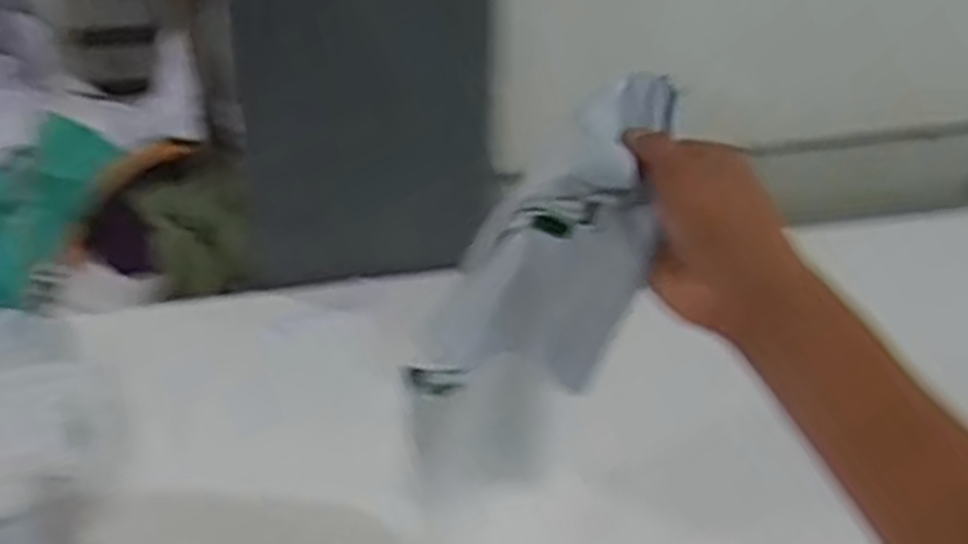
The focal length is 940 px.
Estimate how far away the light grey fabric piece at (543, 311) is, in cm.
50.8
